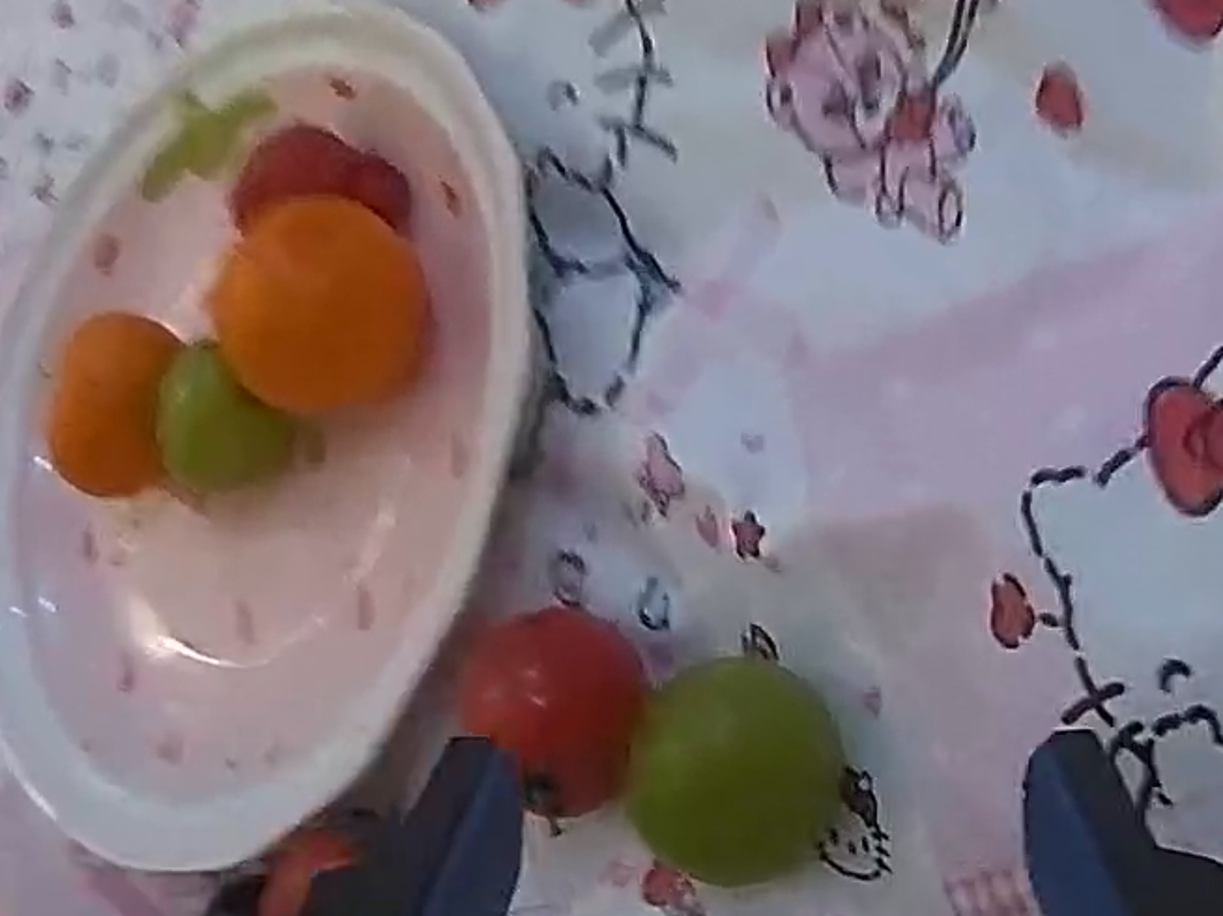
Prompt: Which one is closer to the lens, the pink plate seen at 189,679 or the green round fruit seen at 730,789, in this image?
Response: The green round fruit.

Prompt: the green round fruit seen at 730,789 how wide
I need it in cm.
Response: 3.0 cm.

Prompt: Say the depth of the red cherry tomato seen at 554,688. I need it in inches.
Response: 6.6 in.

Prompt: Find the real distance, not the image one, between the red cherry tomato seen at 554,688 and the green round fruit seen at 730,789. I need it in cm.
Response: 3.2 cm.

